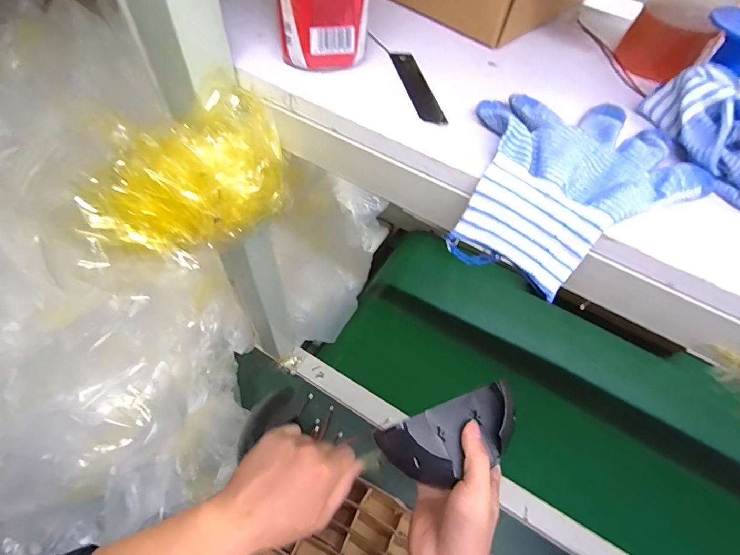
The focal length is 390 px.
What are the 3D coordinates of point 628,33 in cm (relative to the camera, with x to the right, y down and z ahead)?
(23.2, -21.8, 35.2)

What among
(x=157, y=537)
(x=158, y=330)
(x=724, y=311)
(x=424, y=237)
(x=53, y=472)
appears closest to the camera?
(x=724, y=311)

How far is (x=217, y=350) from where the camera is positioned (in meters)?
0.638

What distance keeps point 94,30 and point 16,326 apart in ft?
1.676

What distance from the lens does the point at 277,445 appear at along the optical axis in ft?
1.075

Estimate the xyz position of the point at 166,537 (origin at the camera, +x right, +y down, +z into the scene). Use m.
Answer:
(-0.153, 0.195, 0.295)

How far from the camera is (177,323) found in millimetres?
596

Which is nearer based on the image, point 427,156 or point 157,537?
point 427,156

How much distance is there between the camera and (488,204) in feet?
0.826

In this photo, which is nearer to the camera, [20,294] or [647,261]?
[647,261]

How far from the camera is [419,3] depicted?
346 mm

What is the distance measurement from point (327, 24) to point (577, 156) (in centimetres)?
19.4

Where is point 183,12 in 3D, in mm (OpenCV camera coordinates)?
(-116, -165, 246)

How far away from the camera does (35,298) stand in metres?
0.609

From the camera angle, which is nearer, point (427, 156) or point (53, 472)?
point (427, 156)

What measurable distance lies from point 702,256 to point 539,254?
91 millimetres

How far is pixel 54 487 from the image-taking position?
0.472 meters

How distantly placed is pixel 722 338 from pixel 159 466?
23.78 inches

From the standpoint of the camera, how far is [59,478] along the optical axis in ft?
1.541

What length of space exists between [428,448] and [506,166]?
222 mm

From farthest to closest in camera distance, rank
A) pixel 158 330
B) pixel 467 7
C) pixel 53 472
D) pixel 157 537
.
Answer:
pixel 158 330, pixel 53 472, pixel 467 7, pixel 157 537

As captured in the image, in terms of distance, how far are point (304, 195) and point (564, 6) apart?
1.504ft

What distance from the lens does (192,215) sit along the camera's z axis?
0.246 meters
